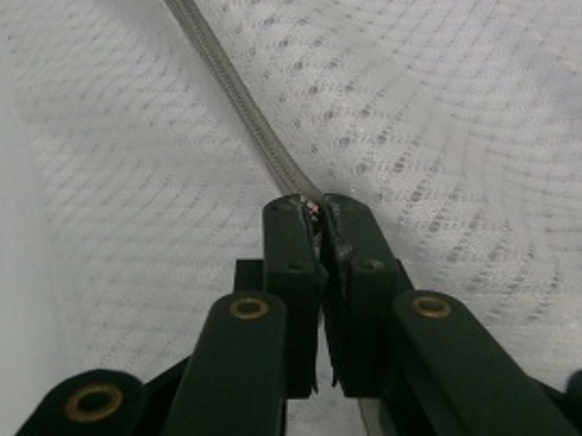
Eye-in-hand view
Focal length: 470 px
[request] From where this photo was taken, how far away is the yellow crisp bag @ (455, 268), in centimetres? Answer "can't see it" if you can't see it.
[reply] can't see it
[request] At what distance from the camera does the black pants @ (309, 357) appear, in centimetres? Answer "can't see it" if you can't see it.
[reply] can't see it
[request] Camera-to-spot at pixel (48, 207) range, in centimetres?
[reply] 15.0 cm
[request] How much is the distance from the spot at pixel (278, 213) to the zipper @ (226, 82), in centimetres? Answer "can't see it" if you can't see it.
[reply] 5.3 cm
